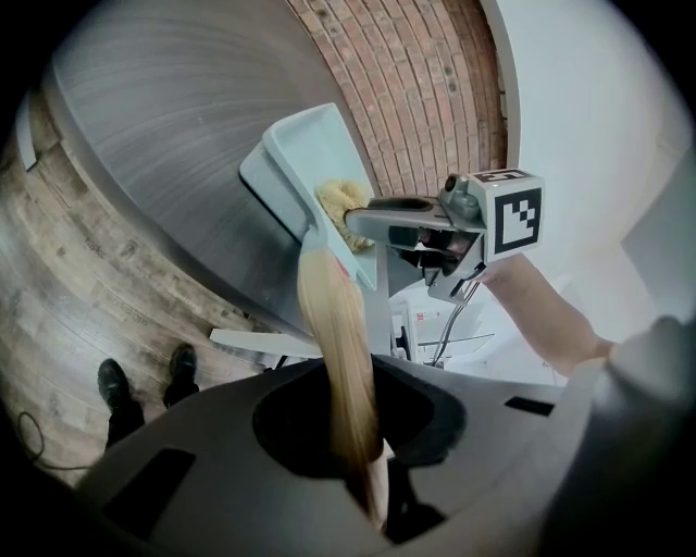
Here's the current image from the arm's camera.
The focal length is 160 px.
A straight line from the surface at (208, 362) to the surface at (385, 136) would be 48.4 in long.
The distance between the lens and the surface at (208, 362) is 20.4 in.
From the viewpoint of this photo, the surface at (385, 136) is 22.6 in away.
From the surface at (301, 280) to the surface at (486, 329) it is 94.3 in.
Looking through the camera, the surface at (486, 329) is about 63.9 in away.
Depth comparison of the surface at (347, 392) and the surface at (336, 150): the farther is the surface at (336, 150).
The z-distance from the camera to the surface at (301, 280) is 3.7 in.
